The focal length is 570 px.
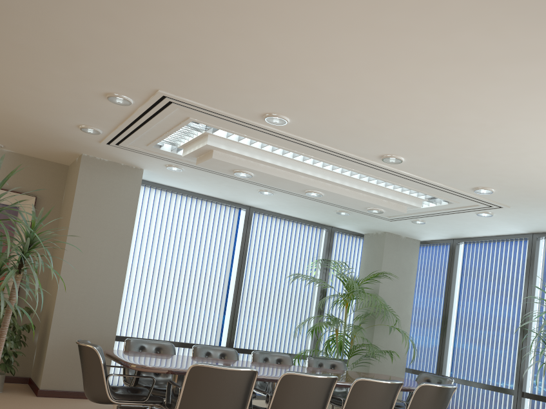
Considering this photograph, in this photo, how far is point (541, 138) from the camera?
4594mm

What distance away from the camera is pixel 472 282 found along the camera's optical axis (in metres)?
9.00

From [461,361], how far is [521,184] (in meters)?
4.01

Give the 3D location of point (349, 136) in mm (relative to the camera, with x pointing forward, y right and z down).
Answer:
(5247, 695, -611)

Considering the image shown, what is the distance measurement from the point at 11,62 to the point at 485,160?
13.6 feet

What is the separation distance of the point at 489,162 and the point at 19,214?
5.97m

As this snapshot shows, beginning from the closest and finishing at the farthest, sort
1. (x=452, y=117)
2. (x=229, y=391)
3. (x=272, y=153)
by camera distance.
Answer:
(x=452, y=117) → (x=229, y=391) → (x=272, y=153)

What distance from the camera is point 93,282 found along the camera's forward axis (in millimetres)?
7233

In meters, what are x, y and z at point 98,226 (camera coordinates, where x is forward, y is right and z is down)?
(7.35, -2.22, 0.29)

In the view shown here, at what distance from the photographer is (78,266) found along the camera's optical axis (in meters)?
7.18

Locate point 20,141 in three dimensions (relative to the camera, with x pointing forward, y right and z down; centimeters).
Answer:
(722, -310, -76)

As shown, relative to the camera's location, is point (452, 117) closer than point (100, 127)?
Yes

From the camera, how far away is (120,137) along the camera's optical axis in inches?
249

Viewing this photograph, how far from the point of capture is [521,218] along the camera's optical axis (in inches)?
287

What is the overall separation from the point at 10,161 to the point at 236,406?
492 centimetres

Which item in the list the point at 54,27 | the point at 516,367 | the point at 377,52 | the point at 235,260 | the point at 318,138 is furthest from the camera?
the point at 235,260

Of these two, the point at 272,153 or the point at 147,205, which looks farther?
the point at 147,205

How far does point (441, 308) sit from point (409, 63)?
656cm

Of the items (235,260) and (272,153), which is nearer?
(272,153)

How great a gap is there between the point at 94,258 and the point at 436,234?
530 cm

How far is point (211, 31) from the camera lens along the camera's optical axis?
12.2ft

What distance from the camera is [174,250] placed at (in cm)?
858

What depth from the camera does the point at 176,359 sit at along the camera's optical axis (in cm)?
595
